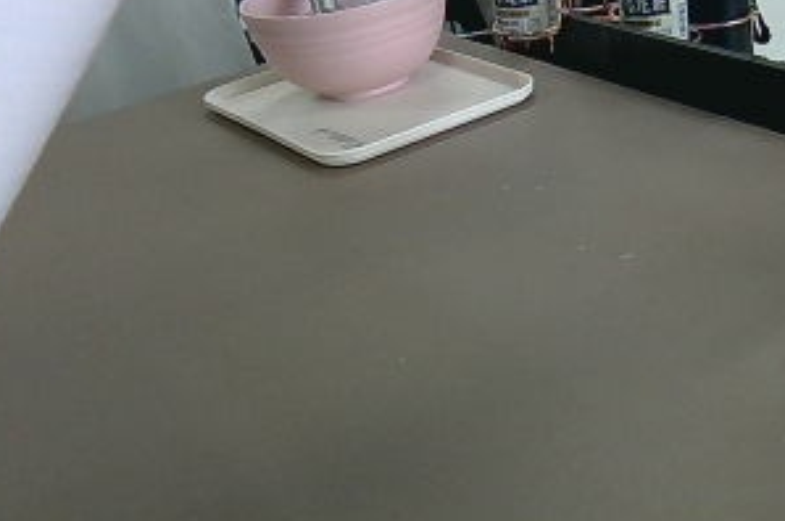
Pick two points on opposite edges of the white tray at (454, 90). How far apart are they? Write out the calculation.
Real size ~ 26.5 cm
Edges: (244, 124), (529, 90)
Size in pixels = sqrt((529 - 244)**2 + (124 - 90)**2) = 287 px
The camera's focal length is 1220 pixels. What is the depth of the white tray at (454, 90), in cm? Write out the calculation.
Depth = focal length * real size / size in pixels = 1220 * 26.5 / 287 = 112.6 cm
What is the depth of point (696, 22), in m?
1.171
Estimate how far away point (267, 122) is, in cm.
113.5
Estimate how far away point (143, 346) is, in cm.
76.9
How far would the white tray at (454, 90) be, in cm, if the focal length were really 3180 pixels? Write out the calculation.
Depth = focal length * real size / size in pixels = 3180 * 26.5 / 287 = 293.6 cm
